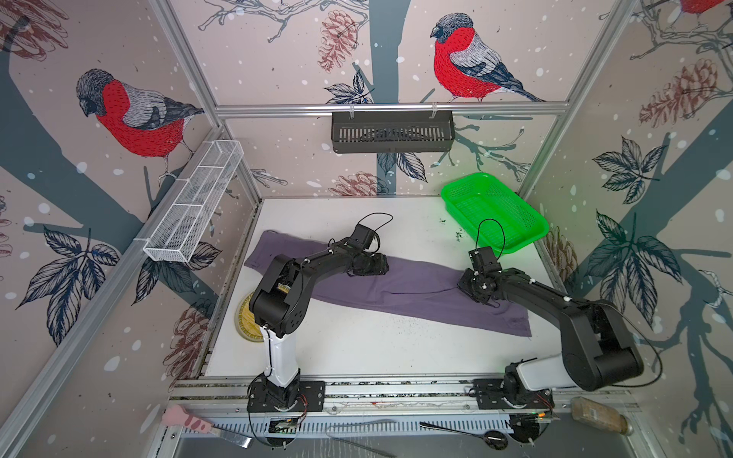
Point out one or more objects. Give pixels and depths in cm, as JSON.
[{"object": "black hanging wire basket", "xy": [393, 131], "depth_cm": 108.9}]
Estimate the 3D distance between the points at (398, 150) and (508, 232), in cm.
56.5
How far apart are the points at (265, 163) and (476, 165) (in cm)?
88.9
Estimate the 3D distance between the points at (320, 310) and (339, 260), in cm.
32.1
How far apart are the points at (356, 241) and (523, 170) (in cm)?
83.6
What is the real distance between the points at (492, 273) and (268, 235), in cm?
81.4
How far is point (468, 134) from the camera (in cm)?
106.7
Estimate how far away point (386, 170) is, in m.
1.209
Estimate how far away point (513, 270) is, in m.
0.685
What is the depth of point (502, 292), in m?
0.652
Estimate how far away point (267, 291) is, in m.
0.527
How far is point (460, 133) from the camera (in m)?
1.063
